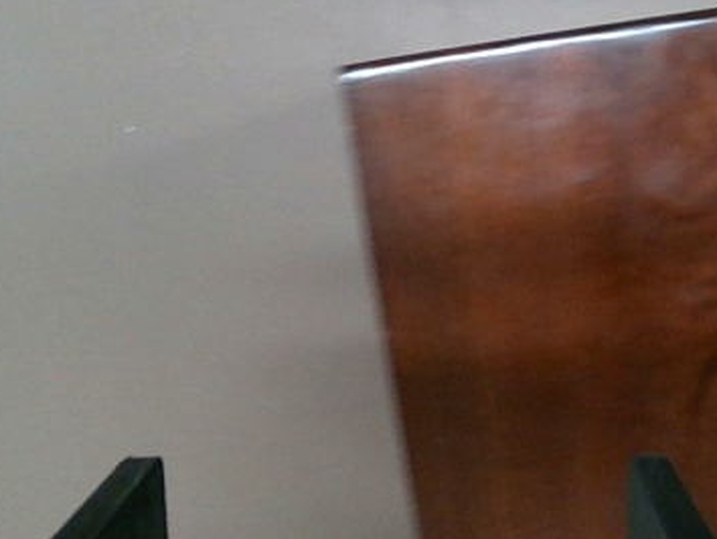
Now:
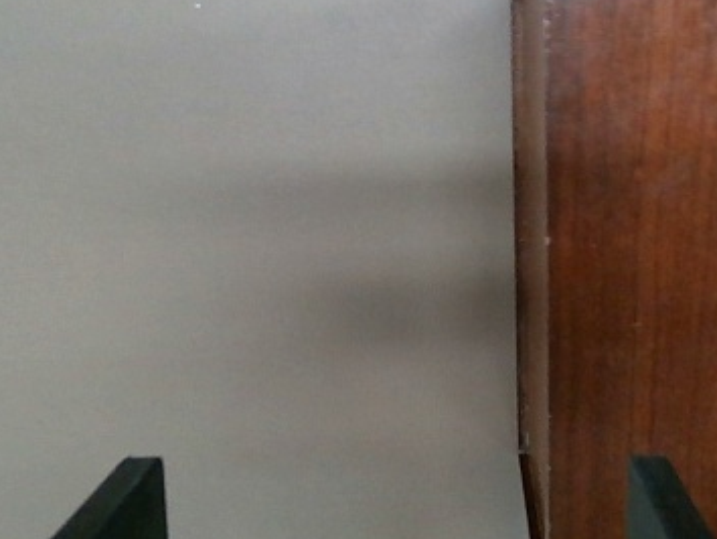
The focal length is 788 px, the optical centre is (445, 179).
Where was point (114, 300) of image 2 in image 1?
[83, 411]
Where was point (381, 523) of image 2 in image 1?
out of view
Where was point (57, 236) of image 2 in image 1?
[27, 354]
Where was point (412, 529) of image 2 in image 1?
out of view
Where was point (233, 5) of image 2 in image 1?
[161, 124]
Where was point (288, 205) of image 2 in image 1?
[231, 307]
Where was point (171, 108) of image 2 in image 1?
[115, 225]
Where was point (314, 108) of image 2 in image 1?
[245, 212]
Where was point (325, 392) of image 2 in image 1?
[287, 486]
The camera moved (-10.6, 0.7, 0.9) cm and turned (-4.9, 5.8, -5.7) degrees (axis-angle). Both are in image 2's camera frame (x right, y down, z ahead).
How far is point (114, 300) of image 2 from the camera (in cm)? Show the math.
Match in image 1: (83, 411)
Lens distortion: small
Without the rotation = (83, 411) rotated by (4.9, -5.8, 5.7) degrees = (-29, 308)
Disparity in x = -29 - 114 = -143 px
Pixels from centre = -29 - 445 = -474 px
Depth = (focal length · move right - pixels from centre · move ahead) / disparity = (788 · (-10.6) - (-474) · 0.9) / (-143) = (-8352.8 - (-426.6)) / (-143) = -7926.2 / (-143) = 55.4 cm
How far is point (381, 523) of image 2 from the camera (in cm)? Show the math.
Match in image 1: out of view, so can't triangulate
Depth by eye ≈ 58.4 cm
